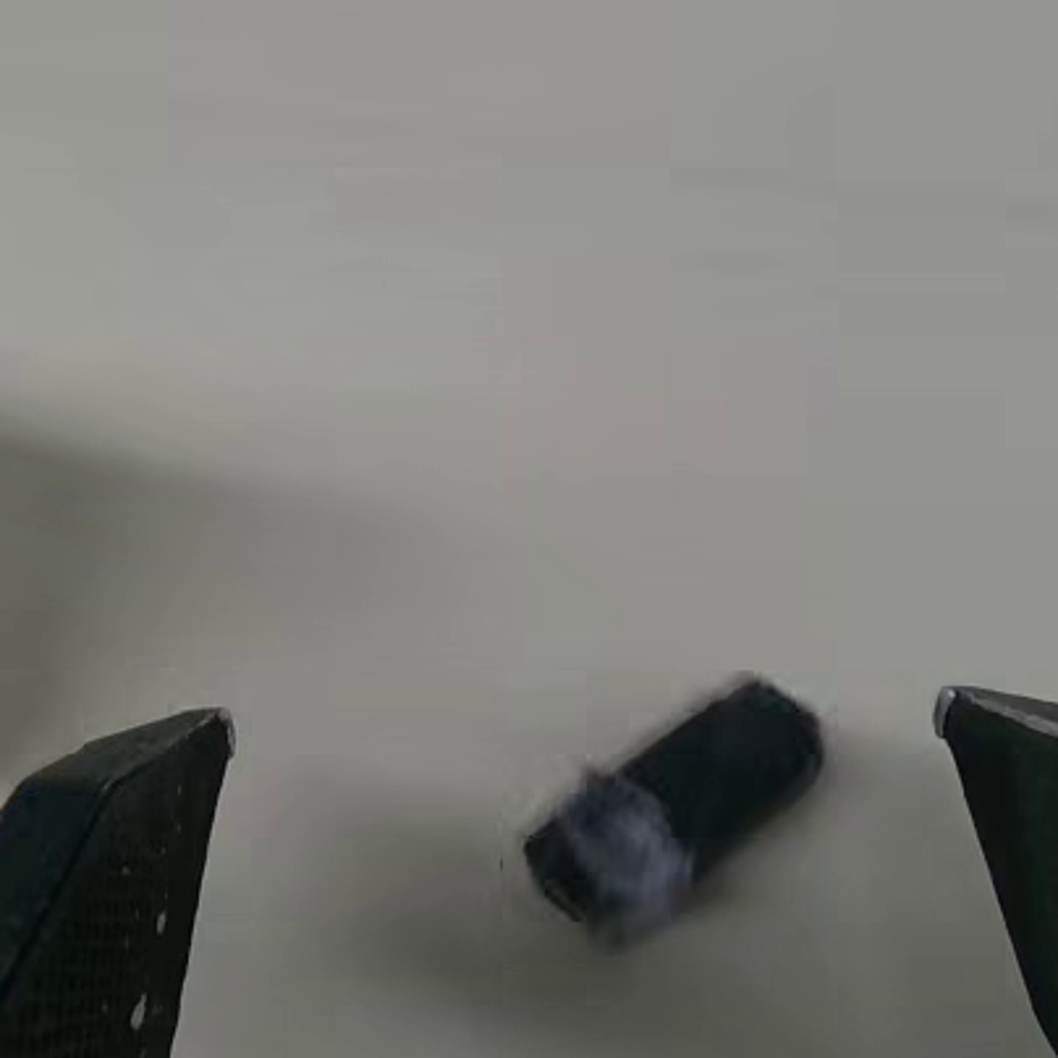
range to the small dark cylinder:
5 inches
